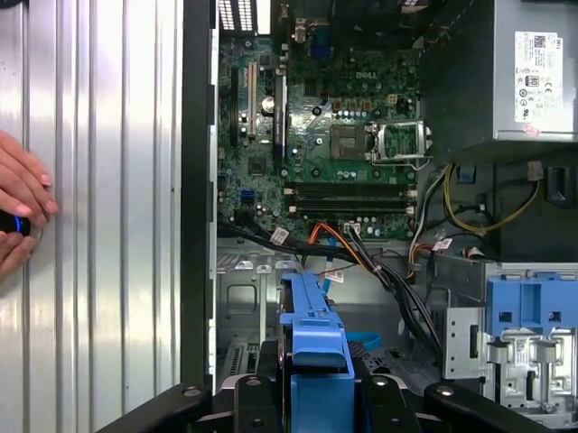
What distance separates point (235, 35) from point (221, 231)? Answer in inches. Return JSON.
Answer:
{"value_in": 9.2}
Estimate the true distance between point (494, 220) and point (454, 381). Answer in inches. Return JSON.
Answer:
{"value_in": 8.8}
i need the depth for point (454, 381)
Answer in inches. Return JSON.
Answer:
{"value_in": 12.9}
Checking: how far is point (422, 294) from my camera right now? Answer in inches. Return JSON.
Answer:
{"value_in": 15.4}
